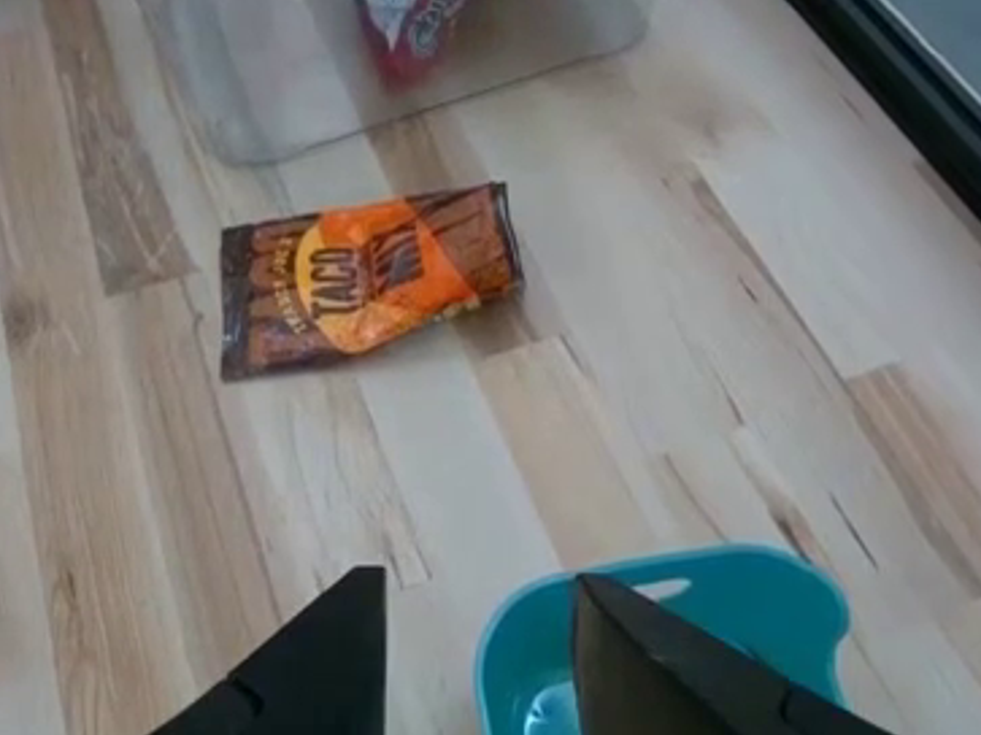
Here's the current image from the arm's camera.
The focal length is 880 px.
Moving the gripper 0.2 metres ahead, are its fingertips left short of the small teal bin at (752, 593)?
no
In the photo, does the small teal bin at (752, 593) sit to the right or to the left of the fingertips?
right
